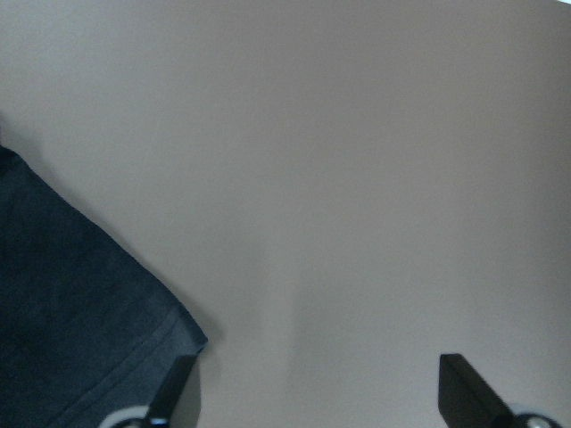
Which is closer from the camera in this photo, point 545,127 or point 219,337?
point 219,337

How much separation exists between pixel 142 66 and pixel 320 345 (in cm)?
19.9

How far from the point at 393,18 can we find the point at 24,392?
0.32m

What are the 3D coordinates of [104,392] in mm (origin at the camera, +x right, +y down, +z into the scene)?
(-82, 81, 185)

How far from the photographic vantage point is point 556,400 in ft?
0.73

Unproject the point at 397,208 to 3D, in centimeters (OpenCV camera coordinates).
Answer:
(6.7, -0.3, 24.8)

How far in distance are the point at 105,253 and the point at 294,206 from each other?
103 millimetres

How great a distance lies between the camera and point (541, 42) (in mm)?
325

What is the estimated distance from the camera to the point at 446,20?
0.32 meters

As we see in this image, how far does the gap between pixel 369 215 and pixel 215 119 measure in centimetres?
11.0

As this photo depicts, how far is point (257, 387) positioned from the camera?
0.20 meters

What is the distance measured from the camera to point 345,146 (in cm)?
26.0

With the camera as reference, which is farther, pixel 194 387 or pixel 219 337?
pixel 219 337

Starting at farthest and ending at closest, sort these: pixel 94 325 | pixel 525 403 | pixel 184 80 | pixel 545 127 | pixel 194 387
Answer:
pixel 545 127 → pixel 184 80 → pixel 525 403 → pixel 94 325 → pixel 194 387

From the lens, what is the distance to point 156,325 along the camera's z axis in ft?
0.65

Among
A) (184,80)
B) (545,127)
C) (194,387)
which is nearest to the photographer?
(194,387)

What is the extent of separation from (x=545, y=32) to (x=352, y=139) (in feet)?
0.67

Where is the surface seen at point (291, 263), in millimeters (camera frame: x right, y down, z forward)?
(3, 28, 224)

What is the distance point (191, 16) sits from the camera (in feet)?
0.91

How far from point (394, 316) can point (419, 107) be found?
0.14 meters

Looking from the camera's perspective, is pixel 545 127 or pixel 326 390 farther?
pixel 545 127

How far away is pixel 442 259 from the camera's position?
24.0cm

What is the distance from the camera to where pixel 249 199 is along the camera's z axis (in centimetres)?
23.5
